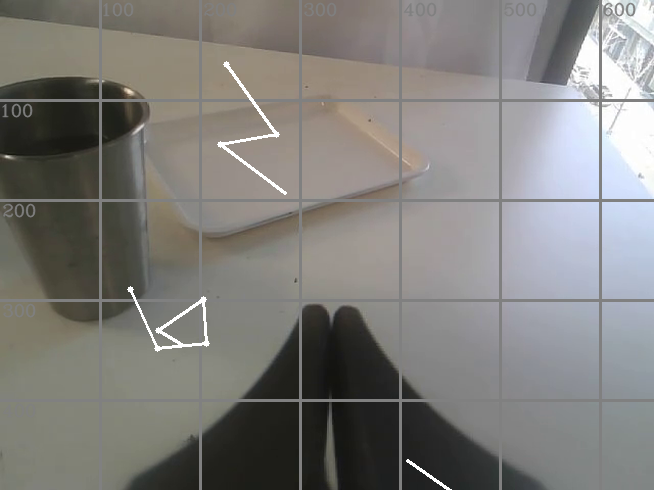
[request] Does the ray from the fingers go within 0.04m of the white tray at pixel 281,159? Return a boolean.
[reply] false
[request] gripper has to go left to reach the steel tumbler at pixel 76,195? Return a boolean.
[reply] true
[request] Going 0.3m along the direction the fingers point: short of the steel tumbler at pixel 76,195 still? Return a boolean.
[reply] false
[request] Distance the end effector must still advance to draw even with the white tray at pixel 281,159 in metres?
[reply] About 0.370m along the axis.
